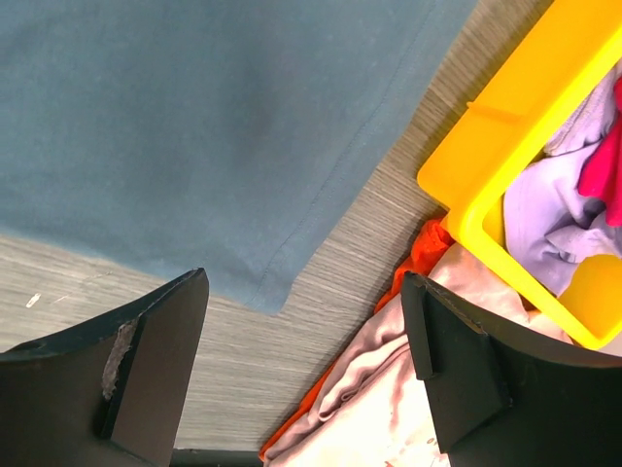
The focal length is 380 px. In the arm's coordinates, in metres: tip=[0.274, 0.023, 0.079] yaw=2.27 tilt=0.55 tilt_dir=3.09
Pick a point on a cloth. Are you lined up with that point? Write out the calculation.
Cloth: pixel (182, 136)
Going straight down, the gripper lands at: (259, 213)
Offset right in the image ≈ -0.034 m
Offset up in the image ≈ 0.044 m
Image right, in the arm's axes = (cos(yaw), sin(yaw)) = (cos(2.27), sin(2.27)) = (-0.644, 0.765)
Image up, in the arm's axes = (-sin(yaw), cos(yaw)) = (-0.765, -0.644)
Move = offset right × image right + offset up × image up = -0.034 × (-0.644, 0.765) + 0.044 × (-0.765, -0.644) = (-0.012, -0.054) m
Target = tip + move = (0.274, 0.023) + (-0.012, -0.054) = (0.262, -0.031) m
Length of the move = √((-0.012)² + (-0.054)²) = 0.055 m
Lined up (within 0.02 m)? 0.055 ≥ 0.02, so no
